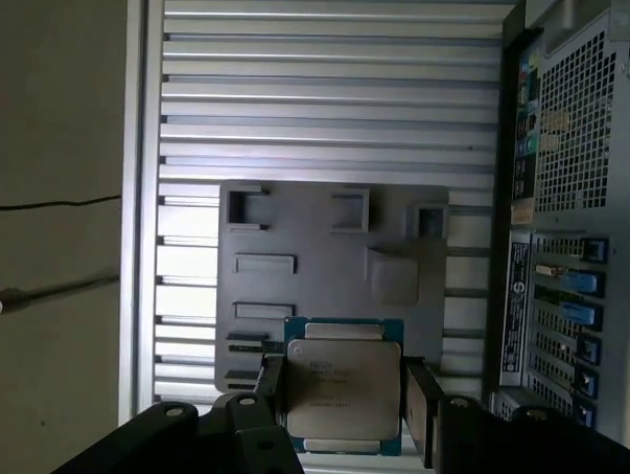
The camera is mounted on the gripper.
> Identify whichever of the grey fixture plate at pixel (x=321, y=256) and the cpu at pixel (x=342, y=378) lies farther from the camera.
the grey fixture plate
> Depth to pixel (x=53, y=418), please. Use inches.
approx. 49.7 inches
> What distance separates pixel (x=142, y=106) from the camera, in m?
approx. 0.409 metres
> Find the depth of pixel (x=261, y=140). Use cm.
approx. 40.2 centimetres
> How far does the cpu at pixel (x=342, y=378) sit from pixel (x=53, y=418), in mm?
approx. 1477 millimetres
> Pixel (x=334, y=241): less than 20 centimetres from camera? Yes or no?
no
